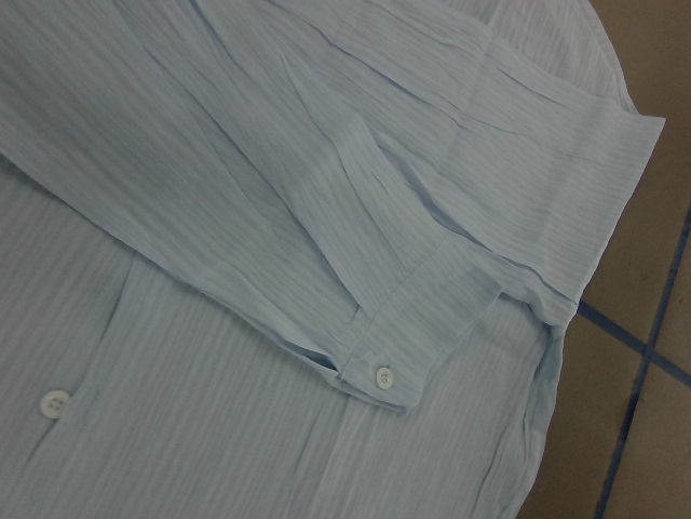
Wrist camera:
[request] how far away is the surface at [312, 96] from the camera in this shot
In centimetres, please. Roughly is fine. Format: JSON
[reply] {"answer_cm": 27}
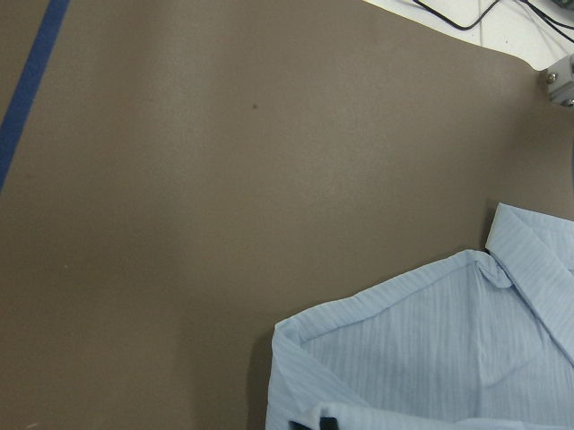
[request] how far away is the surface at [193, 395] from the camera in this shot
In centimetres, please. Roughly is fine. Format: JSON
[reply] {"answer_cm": 20}
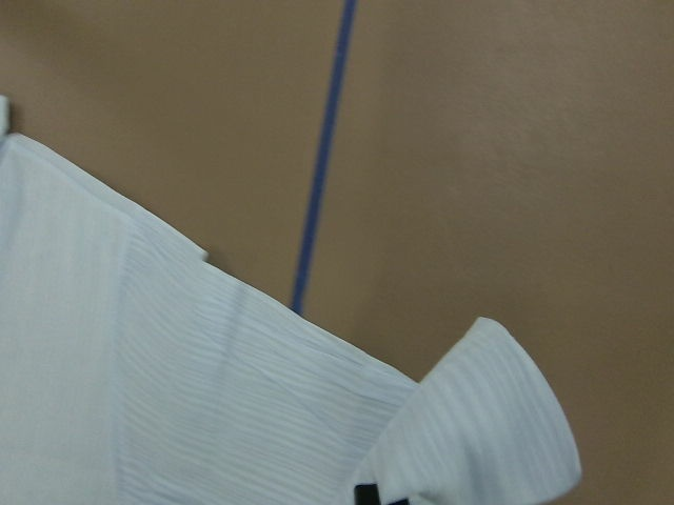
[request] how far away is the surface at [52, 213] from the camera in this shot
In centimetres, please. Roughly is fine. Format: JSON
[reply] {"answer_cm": 40}
